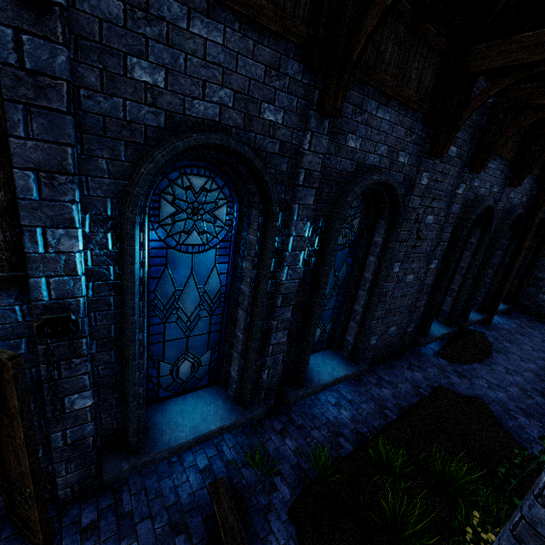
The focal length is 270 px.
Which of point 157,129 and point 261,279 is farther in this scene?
point 261,279

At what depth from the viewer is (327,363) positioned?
20.4 ft

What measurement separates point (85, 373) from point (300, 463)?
3610 millimetres

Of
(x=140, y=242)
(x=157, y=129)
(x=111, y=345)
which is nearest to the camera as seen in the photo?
(x=157, y=129)

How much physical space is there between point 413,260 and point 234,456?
5.72 metres

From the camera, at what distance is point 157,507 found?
368 centimetres

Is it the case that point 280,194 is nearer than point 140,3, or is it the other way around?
point 140,3

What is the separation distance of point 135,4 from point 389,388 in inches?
311

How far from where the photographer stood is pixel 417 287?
7.36 metres

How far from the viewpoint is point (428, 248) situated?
273 inches

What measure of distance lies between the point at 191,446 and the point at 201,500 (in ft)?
2.24

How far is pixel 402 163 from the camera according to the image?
202 inches

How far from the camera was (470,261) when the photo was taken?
865 centimetres

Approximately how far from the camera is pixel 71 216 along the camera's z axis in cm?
256

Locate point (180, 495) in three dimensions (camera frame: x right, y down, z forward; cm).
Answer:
(-131, 315, 386)

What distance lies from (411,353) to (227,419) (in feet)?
21.1

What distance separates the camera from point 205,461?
436cm

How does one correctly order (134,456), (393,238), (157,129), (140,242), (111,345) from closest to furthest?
(157,129), (140,242), (111,345), (134,456), (393,238)

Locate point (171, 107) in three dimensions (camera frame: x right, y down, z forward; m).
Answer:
(-1.02, -1.67, 2.76)

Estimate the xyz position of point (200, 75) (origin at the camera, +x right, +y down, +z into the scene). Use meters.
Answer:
(-0.74, -2.02, 2.80)

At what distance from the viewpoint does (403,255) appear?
6.35m

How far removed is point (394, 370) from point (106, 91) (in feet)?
26.9
